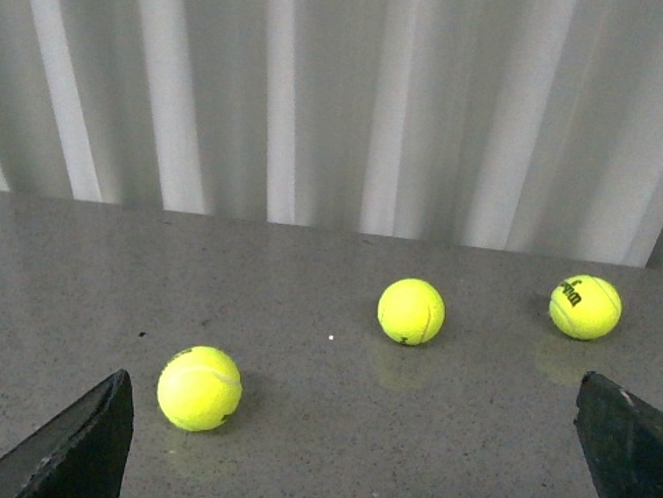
So how far away from us is pixel (516,68) in this picture (m)?
0.655 meters.
What depth would a depth sensor at the camera report for pixel (133,94) (m)?
0.728 meters.
Taking depth into account, what's the distance between pixel (210,333) and pixel (392,448) (m)?
0.217 meters.
What's the distance from my viewpoint to pixel (577,379) (m)?
0.533 meters.
depth from camera for pixel (210,333)
Report lengths in m.
0.545 meters.
Which sits closer to the camera, pixel (613,108) or pixel (392,448), in this frame?
Pixel (392,448).
i need the depth for pixel (579,239)
Report lengths in m.
0.762 meters.
